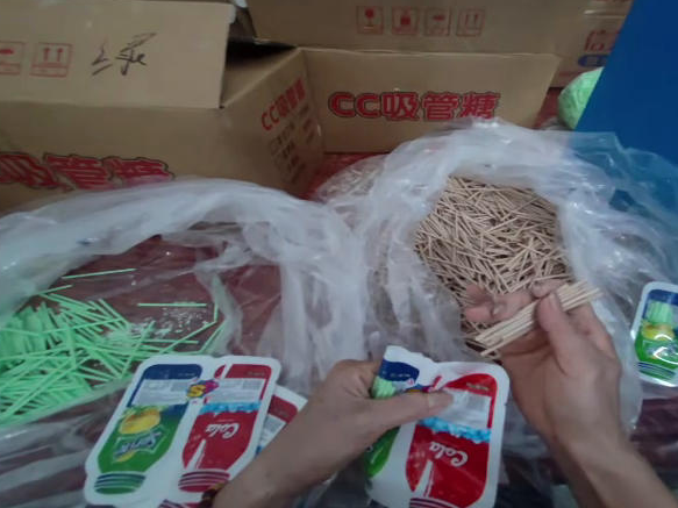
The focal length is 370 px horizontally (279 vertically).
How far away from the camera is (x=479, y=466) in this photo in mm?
255

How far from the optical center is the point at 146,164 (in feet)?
1.50

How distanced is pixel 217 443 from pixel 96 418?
0.417ft

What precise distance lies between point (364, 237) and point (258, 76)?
284 millimetres

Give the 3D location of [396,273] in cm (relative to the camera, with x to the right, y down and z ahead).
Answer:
(6.0, 2.6, 37.9)

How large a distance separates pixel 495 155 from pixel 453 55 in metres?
0.26

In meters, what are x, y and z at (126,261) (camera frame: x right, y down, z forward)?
(-0.280, 0.007, 0.573)

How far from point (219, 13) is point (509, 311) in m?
0.44

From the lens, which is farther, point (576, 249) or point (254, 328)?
point (254, 328)

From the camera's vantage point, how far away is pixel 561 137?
1.206ft

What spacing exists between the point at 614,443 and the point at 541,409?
4.3 cm

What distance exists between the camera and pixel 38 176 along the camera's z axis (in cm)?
52.0

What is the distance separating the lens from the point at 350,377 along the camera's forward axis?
0.27 metres

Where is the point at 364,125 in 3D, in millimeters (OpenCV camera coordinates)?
(46, -320, 653)

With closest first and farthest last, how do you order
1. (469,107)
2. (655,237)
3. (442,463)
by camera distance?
(442,463) < (655,237) < (469,107)

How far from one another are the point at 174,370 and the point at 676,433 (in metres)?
0.48

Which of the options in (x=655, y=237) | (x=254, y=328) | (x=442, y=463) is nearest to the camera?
(x=442, y=463)

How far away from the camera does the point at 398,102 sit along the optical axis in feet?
1.93

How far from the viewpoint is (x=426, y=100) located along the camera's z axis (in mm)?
577

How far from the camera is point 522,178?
1.321 feet

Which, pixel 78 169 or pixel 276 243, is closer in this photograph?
pixel 276 243

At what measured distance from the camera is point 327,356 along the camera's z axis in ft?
1.36

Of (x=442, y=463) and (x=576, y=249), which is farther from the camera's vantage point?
(x=576, y=249)
